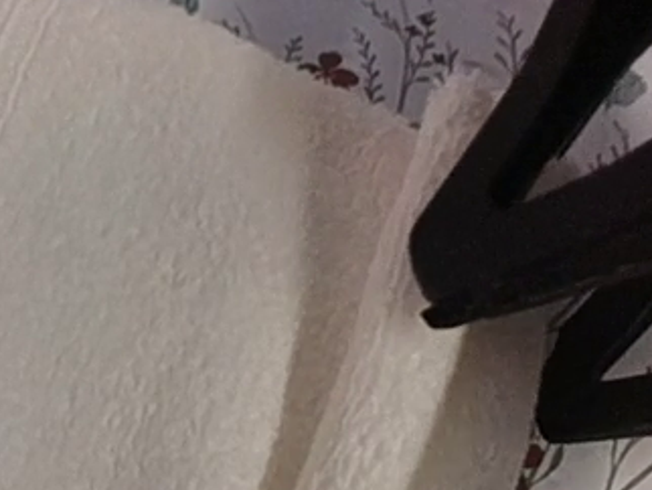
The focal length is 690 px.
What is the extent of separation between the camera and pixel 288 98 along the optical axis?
0.127 meters

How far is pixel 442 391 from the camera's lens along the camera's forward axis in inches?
4.29

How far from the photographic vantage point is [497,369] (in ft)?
0.410

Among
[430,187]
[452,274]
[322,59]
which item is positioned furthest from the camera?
[322,59]

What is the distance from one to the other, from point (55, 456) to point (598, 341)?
10.1 centimetres

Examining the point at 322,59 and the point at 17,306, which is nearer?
the point at 17,306

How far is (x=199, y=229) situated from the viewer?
11.0cm

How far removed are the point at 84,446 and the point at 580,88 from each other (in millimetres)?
89

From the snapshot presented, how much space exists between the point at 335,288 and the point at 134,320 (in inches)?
1.27

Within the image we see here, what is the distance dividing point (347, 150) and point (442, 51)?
6.1 centimetres

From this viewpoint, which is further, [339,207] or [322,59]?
[322,59]

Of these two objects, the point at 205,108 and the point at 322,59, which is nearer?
the point at 205,108

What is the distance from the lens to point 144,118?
11.6 centimetres

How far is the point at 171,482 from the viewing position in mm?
92

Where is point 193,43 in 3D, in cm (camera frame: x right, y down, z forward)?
(-2.5, -3.9, 12.8)

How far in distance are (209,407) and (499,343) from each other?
0.058m

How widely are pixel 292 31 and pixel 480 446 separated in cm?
9.9

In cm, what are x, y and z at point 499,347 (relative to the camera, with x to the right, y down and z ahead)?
(3.3, 1.9, 12.7)

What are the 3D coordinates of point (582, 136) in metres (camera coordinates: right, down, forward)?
(0.067, -0.029, 0.172)

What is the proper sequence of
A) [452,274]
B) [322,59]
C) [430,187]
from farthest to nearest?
[322,59] → [430,187] → [452,274]

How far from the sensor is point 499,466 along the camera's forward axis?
12.1cm

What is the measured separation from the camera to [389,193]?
0.121m

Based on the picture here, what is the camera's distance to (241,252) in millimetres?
110
